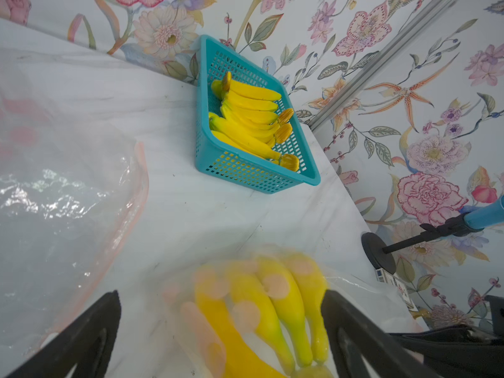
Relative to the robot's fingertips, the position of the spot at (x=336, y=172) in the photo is higher.
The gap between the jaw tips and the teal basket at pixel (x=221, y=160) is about 275 millimetres.
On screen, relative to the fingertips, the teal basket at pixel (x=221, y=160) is higher.
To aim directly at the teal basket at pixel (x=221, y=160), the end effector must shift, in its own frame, down.
